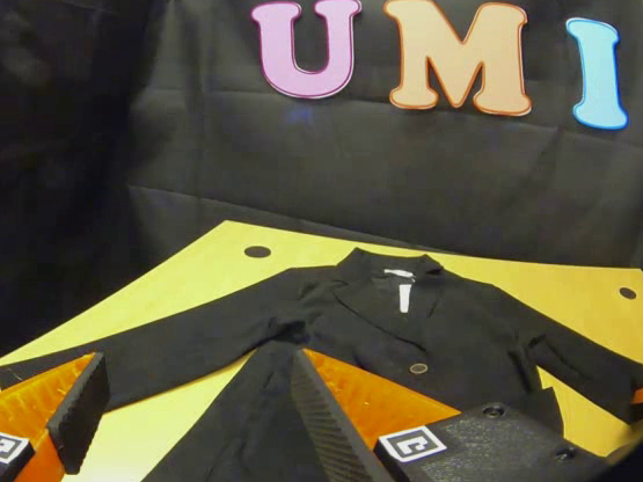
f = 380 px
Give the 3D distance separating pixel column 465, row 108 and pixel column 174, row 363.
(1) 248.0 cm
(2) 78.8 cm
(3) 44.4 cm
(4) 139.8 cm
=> 2
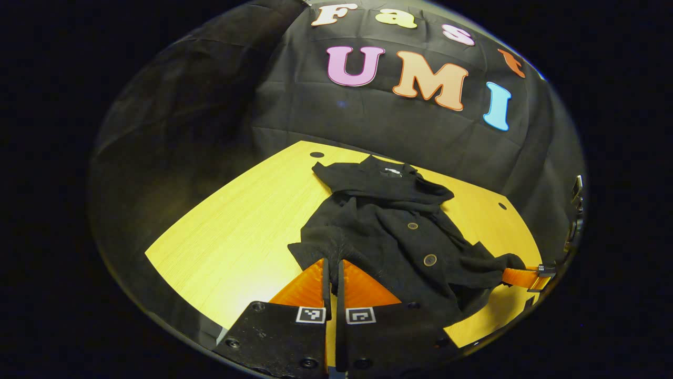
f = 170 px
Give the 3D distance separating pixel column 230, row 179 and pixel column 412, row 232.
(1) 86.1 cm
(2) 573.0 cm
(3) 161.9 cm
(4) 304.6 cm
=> 1
